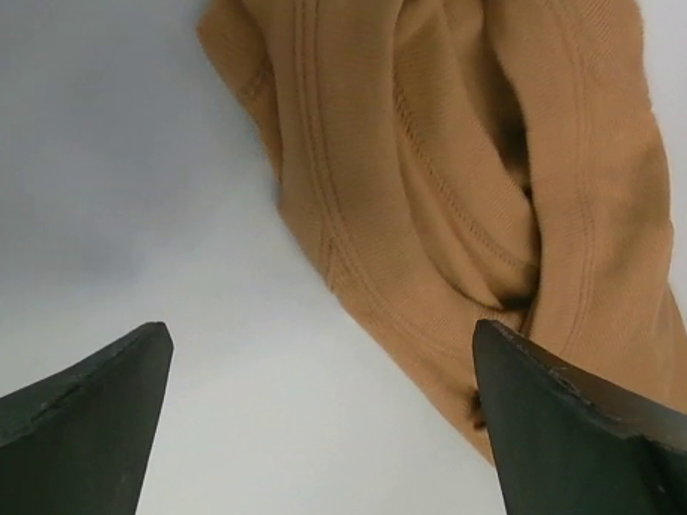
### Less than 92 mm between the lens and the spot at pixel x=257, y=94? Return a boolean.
false

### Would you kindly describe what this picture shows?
A crumpled brown fabric item with stitched seams lies on a pale surface, with two dark gripper fingers at the lower edges of the view.

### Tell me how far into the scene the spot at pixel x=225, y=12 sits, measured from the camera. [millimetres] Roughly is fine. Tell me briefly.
147 mm from the camera.

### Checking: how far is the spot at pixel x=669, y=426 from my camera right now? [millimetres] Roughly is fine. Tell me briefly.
82 mm, roughly.

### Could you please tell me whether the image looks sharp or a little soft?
The image looks a little soft, with limited fine detail.

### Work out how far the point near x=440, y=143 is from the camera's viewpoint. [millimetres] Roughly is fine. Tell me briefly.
Somewhere near 183 mm.

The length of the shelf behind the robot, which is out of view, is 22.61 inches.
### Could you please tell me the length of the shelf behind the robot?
22.61 inches

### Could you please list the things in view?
Brown cloth, pale surface, two gripper fingers

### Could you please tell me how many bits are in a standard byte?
Eight bits

